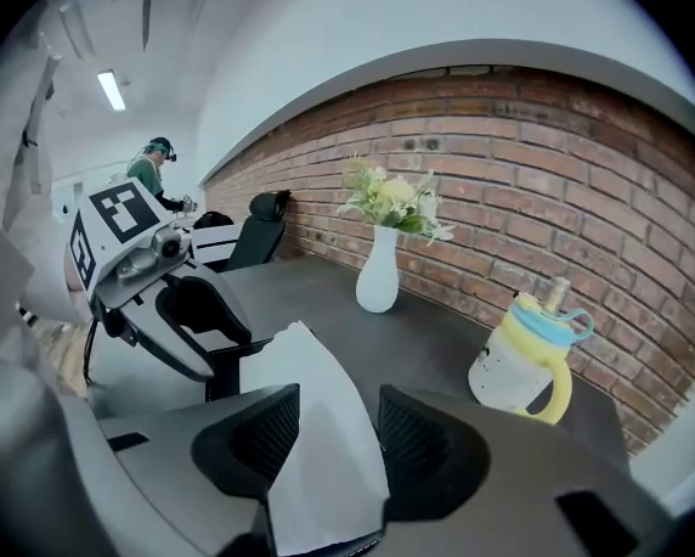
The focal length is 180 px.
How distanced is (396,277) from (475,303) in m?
0.250

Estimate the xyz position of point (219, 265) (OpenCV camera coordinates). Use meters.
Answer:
(-0.905, -0.106, 1.143)

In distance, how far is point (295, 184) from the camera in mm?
887

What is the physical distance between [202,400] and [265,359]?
0.539ft

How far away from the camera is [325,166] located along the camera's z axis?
2.383 feet

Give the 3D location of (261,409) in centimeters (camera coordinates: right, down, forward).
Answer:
(-3.3, 5.0, 5.7)

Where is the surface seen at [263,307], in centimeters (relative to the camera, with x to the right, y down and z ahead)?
(-20.7, 6.8, 42.0)

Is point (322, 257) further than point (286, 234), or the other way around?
point (286, 234)

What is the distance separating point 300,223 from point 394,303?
26.27 inches

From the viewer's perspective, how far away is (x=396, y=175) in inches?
21.06

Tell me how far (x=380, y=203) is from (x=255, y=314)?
1.197 ft

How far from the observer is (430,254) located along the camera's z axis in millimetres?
519

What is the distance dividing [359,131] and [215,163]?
5.881 feet

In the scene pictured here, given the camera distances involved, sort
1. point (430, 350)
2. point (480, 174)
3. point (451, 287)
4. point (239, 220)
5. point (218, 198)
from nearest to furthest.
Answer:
point (430, 350)
point (480, 174)
point (451, 287)
point (239, 220)
point (218, 198)

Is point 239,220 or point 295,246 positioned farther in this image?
point 239,220

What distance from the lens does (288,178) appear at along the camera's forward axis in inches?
36.23

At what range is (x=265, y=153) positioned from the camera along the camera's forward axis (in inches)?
40.93

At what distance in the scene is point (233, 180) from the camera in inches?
60.60

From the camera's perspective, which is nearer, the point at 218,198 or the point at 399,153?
the point at 399,153

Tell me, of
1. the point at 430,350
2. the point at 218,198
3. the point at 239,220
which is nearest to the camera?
the point at 430,350

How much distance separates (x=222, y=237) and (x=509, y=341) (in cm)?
141.9

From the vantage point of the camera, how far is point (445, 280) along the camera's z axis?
1.644 ft

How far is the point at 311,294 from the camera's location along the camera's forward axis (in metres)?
0.501
